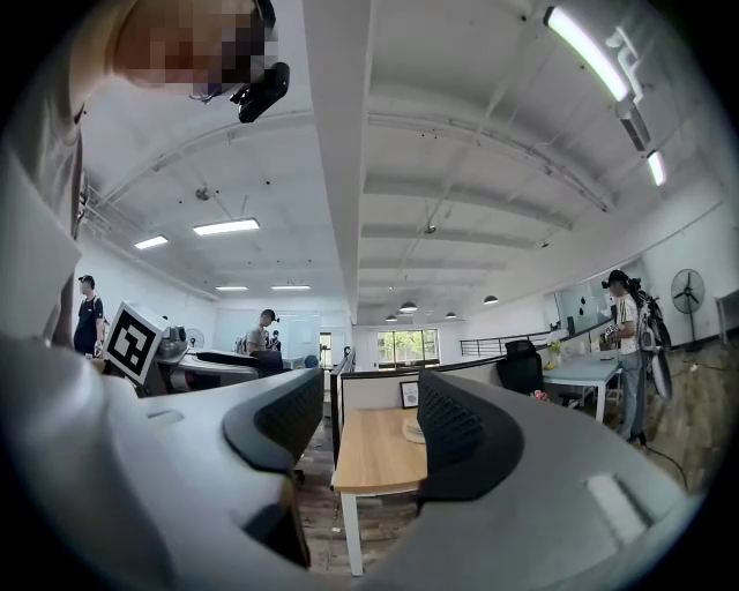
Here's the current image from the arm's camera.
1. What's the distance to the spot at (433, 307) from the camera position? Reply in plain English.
The spot at (433, 307) is at a depth of 7.49 meters.
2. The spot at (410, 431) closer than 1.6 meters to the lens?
Yep
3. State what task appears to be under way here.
People seem to be working with or testing equipment at tables, though the exact task isn't clear.
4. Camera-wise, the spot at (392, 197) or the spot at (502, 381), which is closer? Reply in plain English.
When the spot at (392, 197) and the spot at (502, 381) are compared by distance to the camera, the closer is the spot at (502, 381).
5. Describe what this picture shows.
A fisheye view from between two dark, textured gripper fingers shows a bright, white-ceilinged room with desks, a standing fan and several people in caps.
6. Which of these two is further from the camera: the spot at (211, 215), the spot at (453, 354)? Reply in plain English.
Given the spot at (211, 215) and the spot at (453, 354), the farther one from the lens is the spot at (453, 354).
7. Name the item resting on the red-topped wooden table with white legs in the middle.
The tabletop is light tan, not red; a round pale object rests on it.
